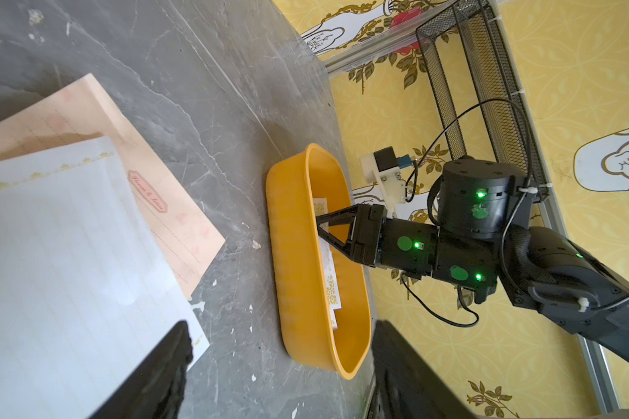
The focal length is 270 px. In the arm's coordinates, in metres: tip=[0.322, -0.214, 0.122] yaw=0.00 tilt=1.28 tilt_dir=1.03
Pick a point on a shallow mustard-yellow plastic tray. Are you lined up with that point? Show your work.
Shallow mustard-yellow plastic tray: at (305, 305)
Going straight down, the gripper lands at: (114, 337)
Gap right in the image: about 0.170 m
Gap up in the image: about 0.026 m
Image right, in the arm's axes = (cos(yaw), sin(yaw)) = (cos(0.00), sin(0.00)) = (1.000, 0.000)
Image up, in the arm's axes = (-sin(yaw), cos(yaw)) = (0.000, 1.000)
Move = gap right * image right + gap up * image up = 0.170 * (1.000, 0.000) + 0.026 * (0.000, 1.000) = (0.170, 0.026) m
New position = tip + move = (0.322, -0.214) + (0.170, 0.026) = (0.492, -0.188) m
Length of the move = sqrt(0.170^2 + 0.026^2) = 0.172 m
Lined up (within 0.02 m)? 0.172 >= 0.02, so no
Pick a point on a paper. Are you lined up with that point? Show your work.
Paper: at (37, 296)
Going straight down, the gripper lands at: (114, 337)
Gap right in the image: about -0.038 m
Gap up in the image: about 0.014 m
Image right, in the arm's axes = (cos(yaw), sin(yaw)) = (cos(0.00), sin(0.00)) = (1.000, 0.000)
Image up, in the arm's axes = (-sin(yaw), cos(yaw)) = (0.000, 1.000)
Move = gap right * image right + gap up * image up = -0.038 * (1.000, 0.000) + 0.014 * (0.000, 1.000) = (-0.038, 0.014) m
New position = tip + move = (0.322, -0.214) + (-0.038, 0.014) = (0.284, -0.200) m
Length of the move = sqrt((-0.038)^2 + 0.014^2) = 0.040 m
Lined up (within 0.02 m)? 0.040 >= 0.02, so no
